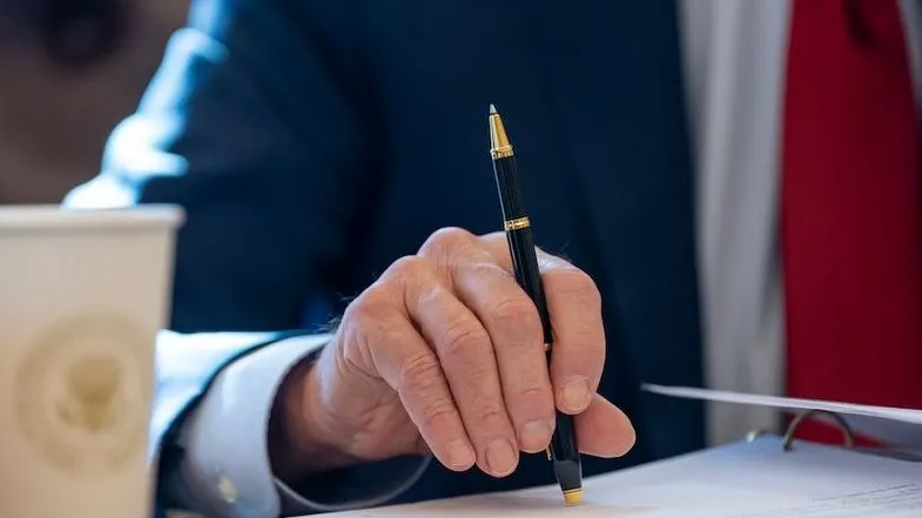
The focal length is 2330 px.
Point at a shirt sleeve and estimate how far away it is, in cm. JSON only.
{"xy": [244, 448], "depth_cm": 92.2}
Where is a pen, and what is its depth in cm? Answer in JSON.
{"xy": [532, 288], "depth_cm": 82.8}
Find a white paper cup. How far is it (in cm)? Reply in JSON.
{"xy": [53, 399], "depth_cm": 63.7}
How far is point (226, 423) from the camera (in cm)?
93.6
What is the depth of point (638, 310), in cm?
112.9
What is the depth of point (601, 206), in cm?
113.7
